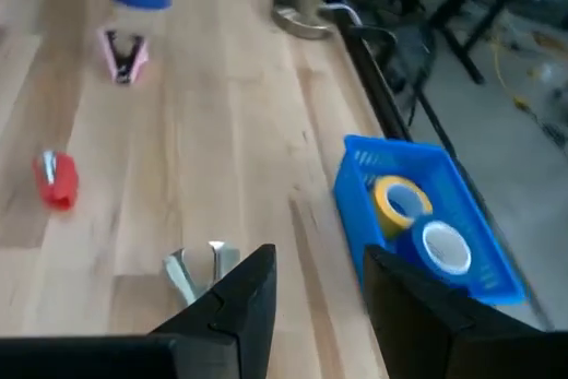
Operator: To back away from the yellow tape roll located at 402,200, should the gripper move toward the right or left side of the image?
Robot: left
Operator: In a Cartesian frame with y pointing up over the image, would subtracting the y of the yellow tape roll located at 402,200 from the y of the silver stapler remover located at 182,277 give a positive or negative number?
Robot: negative
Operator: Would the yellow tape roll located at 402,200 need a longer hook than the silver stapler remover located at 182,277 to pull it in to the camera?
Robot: yes
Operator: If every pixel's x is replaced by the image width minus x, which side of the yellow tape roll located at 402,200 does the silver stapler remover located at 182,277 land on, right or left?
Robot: right
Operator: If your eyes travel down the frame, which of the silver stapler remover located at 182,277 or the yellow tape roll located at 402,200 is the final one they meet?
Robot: the silver stapler remover
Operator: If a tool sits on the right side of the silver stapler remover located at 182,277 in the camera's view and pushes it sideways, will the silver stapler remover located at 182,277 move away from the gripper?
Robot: yes
